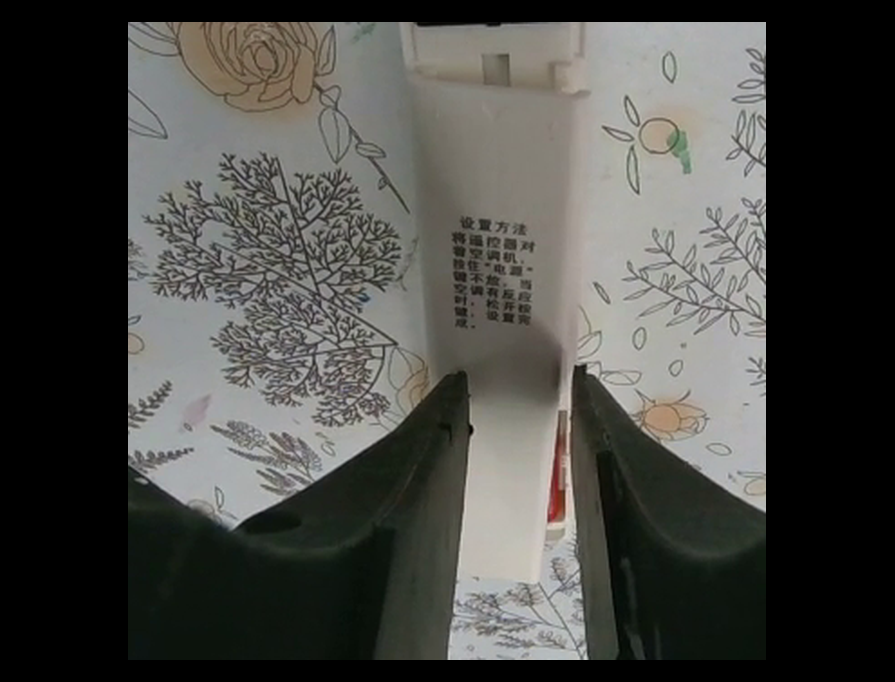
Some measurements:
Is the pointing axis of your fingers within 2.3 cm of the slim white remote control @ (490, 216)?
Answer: no
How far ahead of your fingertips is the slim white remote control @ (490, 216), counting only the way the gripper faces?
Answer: To be level with the slim white remote control @ (490, 216), the gripper must still advance 0.8 cm.
